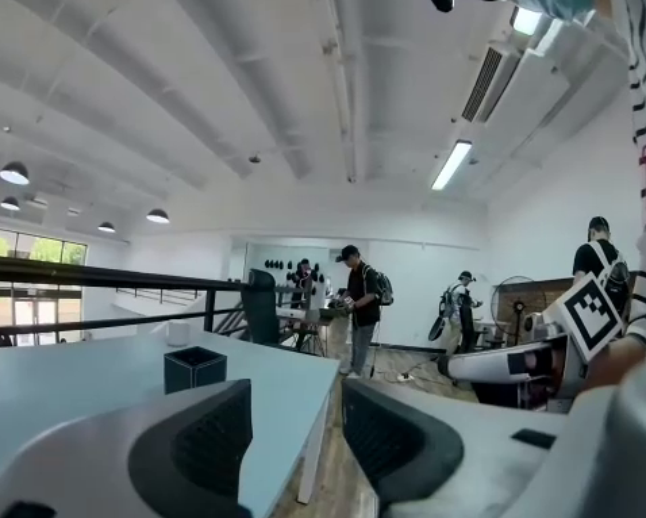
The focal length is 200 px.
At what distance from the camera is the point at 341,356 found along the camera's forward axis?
3.123 metres

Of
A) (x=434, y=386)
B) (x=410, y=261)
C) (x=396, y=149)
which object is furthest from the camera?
(x=410, y=261)

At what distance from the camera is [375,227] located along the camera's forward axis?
466.0cm

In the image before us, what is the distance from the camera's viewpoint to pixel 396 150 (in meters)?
3.618

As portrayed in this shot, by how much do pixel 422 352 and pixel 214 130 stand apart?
6152 millimetres

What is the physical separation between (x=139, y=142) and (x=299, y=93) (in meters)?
3.696

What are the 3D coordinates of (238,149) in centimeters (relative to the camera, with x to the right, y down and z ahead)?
(-187.5, -256.3, 424.4)

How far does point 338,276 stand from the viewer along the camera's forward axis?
6.144 meters

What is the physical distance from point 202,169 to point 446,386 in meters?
6.799

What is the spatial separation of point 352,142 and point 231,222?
12.236 feet

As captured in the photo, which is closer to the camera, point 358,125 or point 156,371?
point 156,371

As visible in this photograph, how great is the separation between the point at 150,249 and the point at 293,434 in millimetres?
7814

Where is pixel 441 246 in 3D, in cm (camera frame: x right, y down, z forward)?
(257.0, -30.1, 422.0)

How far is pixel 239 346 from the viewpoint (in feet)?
2.640

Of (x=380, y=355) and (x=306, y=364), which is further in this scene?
(x=380, y=355)

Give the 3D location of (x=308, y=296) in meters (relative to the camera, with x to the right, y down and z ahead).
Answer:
(-0.289, 0.782, 4.174)

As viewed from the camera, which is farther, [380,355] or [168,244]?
[168,244]

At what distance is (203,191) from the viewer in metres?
5.565

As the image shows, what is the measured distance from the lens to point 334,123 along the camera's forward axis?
3317mm

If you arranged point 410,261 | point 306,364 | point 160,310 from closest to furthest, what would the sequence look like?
point 306,364, point 410,261, point 160,310

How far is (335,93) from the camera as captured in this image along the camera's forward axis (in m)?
2.437

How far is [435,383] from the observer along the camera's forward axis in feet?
7.253

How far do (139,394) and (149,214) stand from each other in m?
5.351
